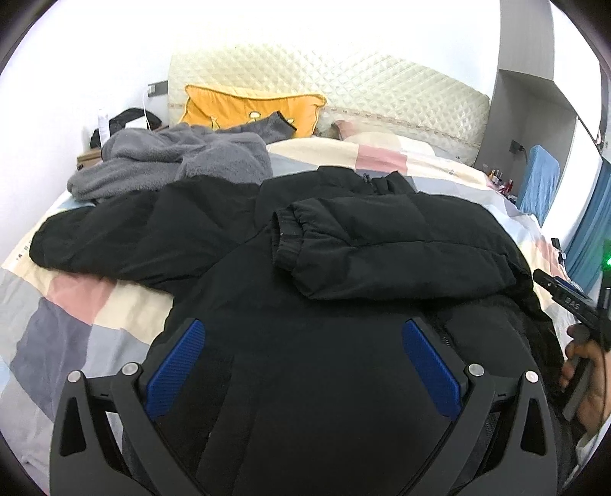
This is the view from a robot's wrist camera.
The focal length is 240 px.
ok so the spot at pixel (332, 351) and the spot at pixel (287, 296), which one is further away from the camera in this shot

The spot at pixel (287, 296).

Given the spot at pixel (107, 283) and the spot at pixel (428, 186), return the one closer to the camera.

Closer: the spot at pixel (107, 283)

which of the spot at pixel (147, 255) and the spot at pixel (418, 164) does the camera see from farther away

The spot at pixel (418, 164) is deeper.

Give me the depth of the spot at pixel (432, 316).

About 22.1 centimetres.

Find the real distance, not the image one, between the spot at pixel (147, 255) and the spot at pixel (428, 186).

Just about 71.4 centimetres.

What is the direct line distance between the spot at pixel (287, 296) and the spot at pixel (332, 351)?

Best guess: 7.8 centimetres.

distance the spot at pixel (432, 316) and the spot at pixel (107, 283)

They're about 42.2 centimetres apart.

